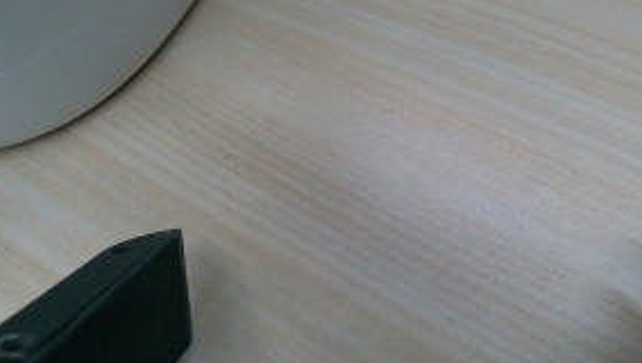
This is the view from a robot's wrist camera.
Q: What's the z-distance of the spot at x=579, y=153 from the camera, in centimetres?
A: 12.7 cm or so.
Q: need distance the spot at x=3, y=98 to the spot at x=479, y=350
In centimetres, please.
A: I get 14.7 cm.
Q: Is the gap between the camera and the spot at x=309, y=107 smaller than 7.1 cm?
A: No
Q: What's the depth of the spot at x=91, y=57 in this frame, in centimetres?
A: Looks like 15.3 cm.
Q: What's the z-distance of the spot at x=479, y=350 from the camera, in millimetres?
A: Maybe 112 mm.
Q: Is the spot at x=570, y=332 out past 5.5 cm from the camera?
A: Yes
